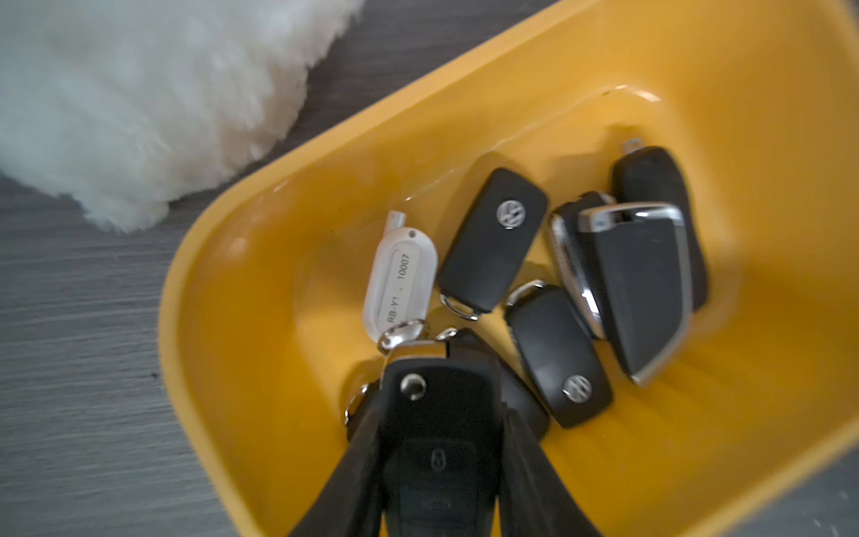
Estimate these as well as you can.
Prompt: Which way, left or right, would the black flip key at column 633, row 236 travel in the picture if someone kicked it straight at the black car key at column 499, row 228?
Response: left

Prompt: After rotating the image 180 degrees, is the black flip key at column 633, row 236 on the left or right of the black car key at column 499, row 228?
Response: left

